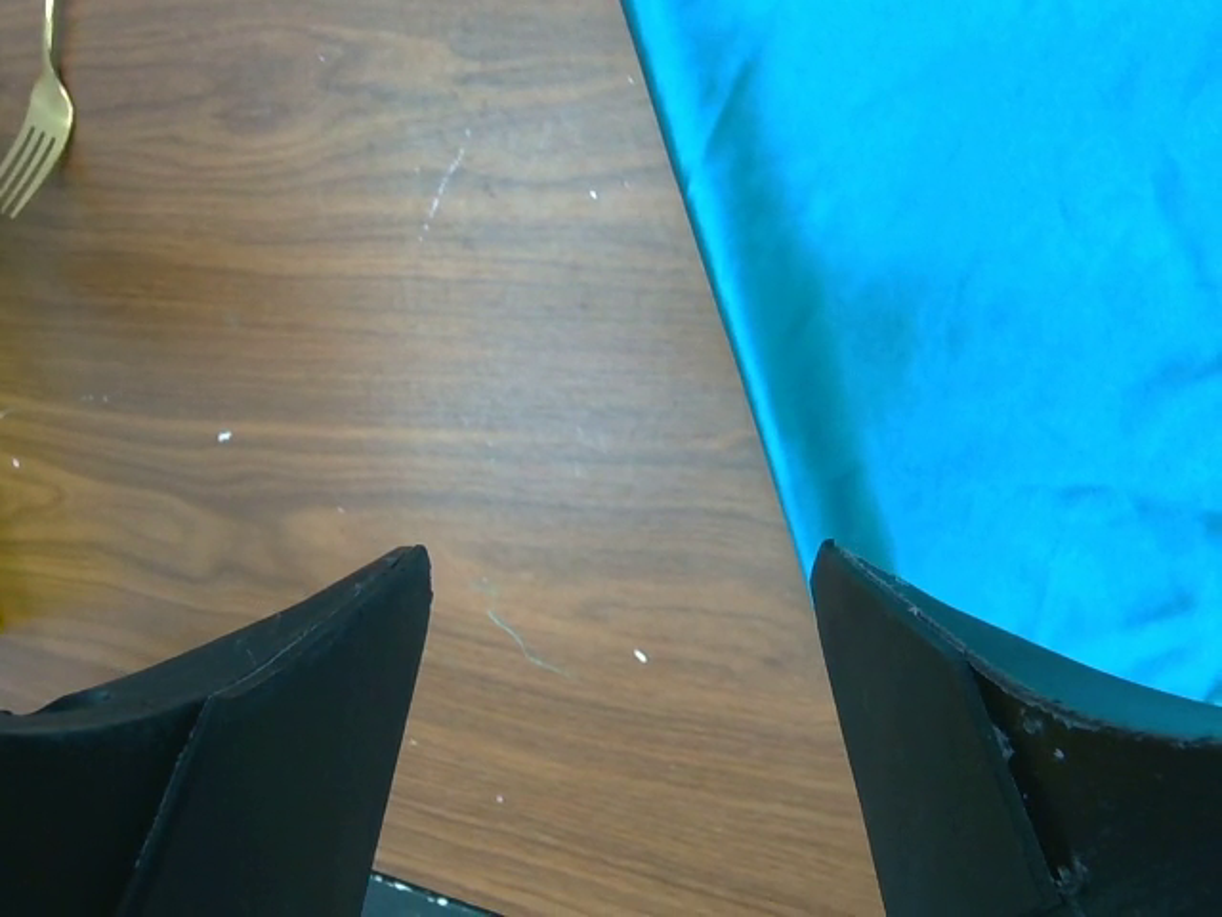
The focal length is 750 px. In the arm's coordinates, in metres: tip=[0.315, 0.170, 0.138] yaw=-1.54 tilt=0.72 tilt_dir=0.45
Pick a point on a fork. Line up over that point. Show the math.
Fork: at (35, 151)
Where the gripper would land: (742, 445)
Error right in the image ≈ -0.320 m
Error up in the image ≈ 0.114 m
Image right, in the arm's axes = (cos(yaw), sin(yaw)) = (cos(-1.54), sin(-1.54)) = (0.031, -1.000)
Image up, in the arm's axes = (-sin(yaw), cos(yaw)) = (1.000, 0.031)
Move = error right × image right + error up × image up = -0.320 × (0.031, -1.000) + 0.114 × (1.000, 0.031) = (0.104, 0.324) m
Goal = tip + move = (0.315, 0.170) + (0.104, 0.324) = (0.419, 0.494) m
Length of the move = √(0.104² + 0.324²) = 0.340 m
Lined up before moving (within 0.02 m)? 0.340 ≥ 0.02, so no
